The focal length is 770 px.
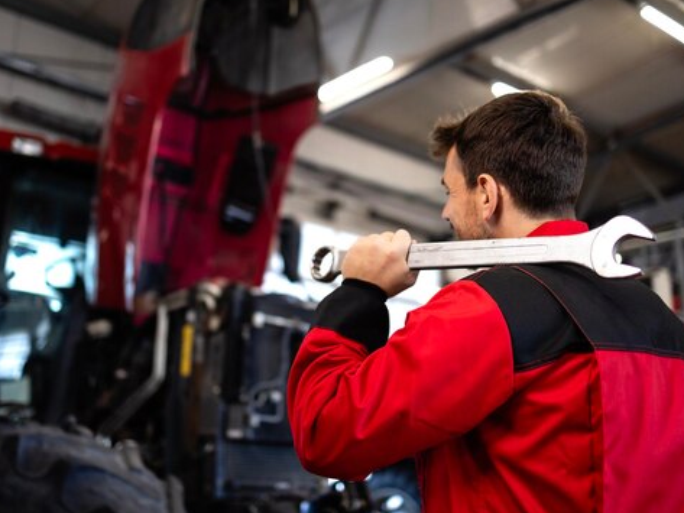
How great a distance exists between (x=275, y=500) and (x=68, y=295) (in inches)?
51.8

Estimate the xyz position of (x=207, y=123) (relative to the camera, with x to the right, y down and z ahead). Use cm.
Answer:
(-62, -61, 354)

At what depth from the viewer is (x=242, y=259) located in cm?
364

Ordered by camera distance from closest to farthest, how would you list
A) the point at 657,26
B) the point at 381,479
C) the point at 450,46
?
the point at 657,26, the point at 450,46, the point at 381,479

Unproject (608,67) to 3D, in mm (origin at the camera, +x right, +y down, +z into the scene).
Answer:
(740, -528, 2207)

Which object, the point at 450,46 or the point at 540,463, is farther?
the point at 450,46

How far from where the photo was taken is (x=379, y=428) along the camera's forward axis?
1.09 meters

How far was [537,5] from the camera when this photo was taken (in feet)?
8.10

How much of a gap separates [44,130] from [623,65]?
630 centimetres

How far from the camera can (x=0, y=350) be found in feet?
10.2

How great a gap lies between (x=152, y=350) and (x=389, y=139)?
90.3 inches

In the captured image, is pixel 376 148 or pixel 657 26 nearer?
pixel 657 26

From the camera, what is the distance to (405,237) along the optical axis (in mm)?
1355

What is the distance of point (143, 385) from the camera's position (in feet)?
10.9

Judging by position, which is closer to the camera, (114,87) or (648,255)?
(648,255)

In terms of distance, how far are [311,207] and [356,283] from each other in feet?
29.8

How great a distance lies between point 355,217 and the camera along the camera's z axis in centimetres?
1017

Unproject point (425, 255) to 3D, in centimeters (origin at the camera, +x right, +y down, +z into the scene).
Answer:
(14, 0, 134)

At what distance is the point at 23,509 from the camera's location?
2.03m

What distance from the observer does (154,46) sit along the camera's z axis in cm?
318

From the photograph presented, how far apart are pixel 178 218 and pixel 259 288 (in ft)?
1.63

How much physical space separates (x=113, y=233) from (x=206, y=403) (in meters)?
0.83

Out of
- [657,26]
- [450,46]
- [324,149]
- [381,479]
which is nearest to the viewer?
[657,26]
